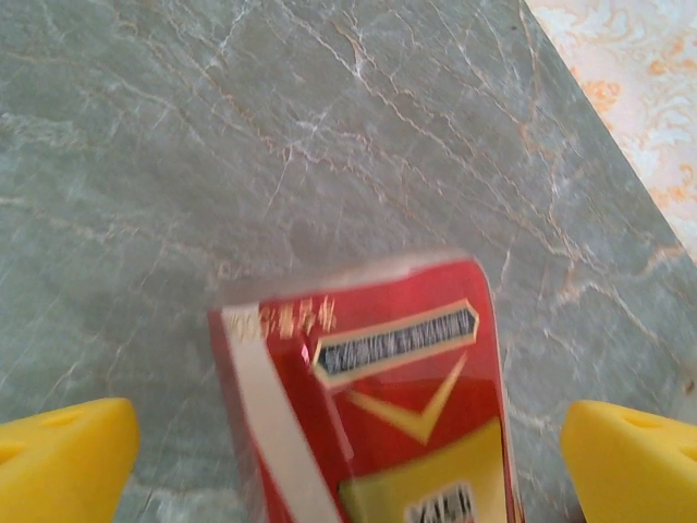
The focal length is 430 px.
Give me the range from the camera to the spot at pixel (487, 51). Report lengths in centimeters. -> 19.1
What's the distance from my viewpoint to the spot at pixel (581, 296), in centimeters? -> 19.9
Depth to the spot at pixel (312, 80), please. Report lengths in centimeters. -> 15.5
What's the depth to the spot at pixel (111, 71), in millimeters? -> 129
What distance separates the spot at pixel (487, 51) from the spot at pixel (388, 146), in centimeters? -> 7.4
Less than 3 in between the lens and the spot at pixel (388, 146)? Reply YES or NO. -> NO
